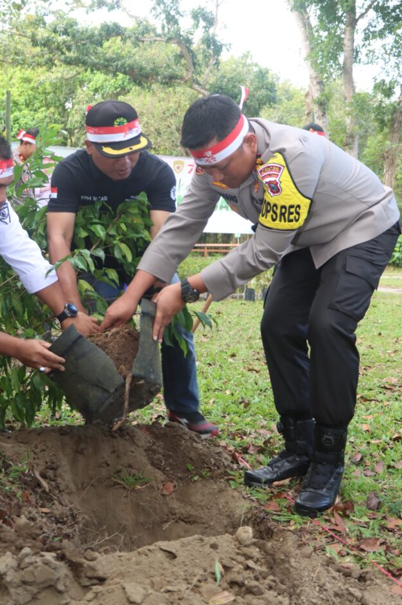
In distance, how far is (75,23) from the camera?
2159 cm

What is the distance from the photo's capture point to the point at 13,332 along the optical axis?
3413mm

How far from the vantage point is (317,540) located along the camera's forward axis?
284 centimetres

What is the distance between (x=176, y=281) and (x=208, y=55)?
2365cm

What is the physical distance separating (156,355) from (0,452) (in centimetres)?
83

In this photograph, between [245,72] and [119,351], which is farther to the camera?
[245,72]

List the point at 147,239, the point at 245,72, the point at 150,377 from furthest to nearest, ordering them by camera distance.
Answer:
the point at 245,72
the point at 147,239
the point at 150,377

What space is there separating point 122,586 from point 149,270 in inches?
65.8

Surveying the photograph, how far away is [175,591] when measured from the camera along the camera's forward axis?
6.88 ft

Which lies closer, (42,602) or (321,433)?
(42,602)

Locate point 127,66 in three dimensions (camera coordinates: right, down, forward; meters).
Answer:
(-2.46, -7.92, 22.04)

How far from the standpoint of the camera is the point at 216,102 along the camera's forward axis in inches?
113

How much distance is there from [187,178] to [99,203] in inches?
356

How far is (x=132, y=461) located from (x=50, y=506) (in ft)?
1.74

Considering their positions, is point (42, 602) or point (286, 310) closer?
point (42, 602)

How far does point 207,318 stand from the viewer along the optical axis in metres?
3.46

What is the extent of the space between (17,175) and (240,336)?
16.1 feet

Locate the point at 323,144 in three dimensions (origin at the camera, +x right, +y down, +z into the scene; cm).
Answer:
(58, -75, 312)

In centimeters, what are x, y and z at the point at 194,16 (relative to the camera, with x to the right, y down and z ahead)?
(-24, -1096, 2509)

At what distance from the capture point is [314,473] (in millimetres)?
3154

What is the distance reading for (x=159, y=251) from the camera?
11.2 ft

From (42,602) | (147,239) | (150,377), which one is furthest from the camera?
(147,239)

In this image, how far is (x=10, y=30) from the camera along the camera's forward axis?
1440cm
